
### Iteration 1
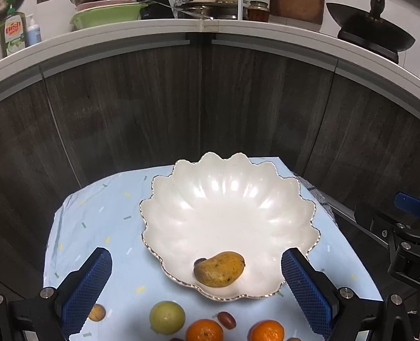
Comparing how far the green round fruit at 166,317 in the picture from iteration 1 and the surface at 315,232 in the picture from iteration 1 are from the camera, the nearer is the green round fruit at 166,317 in the picture from iteration 1.
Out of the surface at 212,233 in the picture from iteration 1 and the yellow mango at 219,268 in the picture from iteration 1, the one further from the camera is the surface at 212,233 in the picture from iteration 1.

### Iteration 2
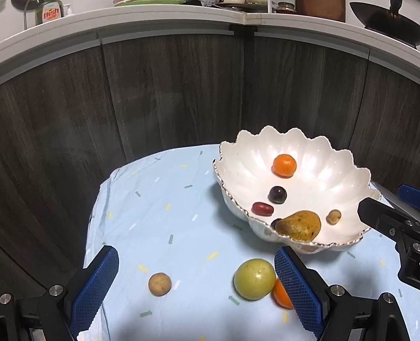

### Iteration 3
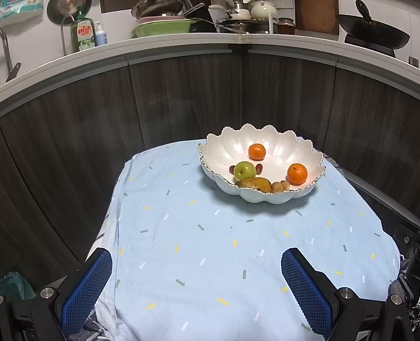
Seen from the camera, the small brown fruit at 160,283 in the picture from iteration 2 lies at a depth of 20 centimetres.
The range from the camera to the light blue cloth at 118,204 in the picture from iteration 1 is 38 centimetres.
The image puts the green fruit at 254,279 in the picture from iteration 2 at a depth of 19 centimetres.
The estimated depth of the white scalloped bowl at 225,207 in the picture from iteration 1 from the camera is 38 centimetres.
